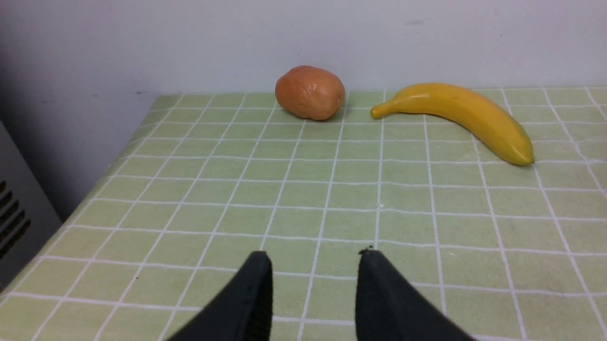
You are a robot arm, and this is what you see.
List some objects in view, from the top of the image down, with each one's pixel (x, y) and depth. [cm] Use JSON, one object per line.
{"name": "orange-brown lumpy object", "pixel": [304, 91], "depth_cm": 48.8}
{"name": "yellow banana", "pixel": [484, 119], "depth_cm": 43.0}

